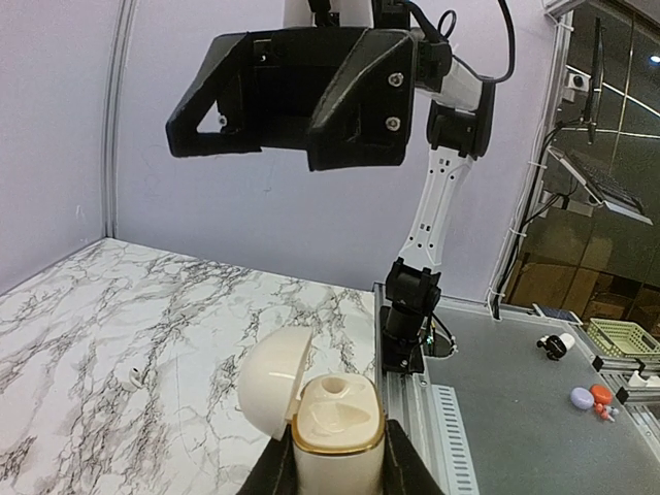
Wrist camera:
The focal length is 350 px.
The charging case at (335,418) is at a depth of 7.3 cm.
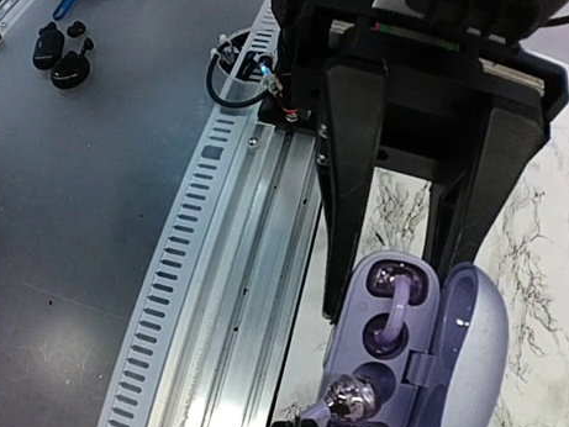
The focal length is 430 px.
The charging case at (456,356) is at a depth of 9.5 cm.
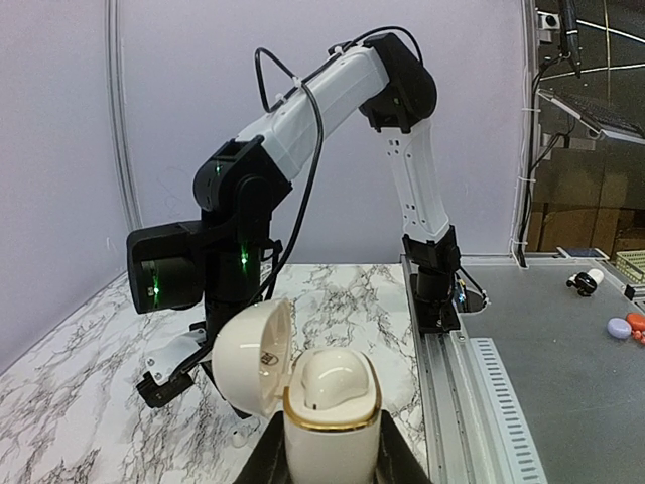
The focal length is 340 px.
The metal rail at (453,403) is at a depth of 37.5 cm.
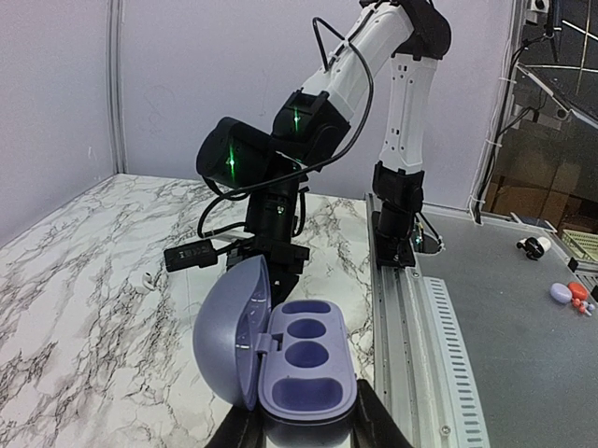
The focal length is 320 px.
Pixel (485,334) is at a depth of 38.2 cm.
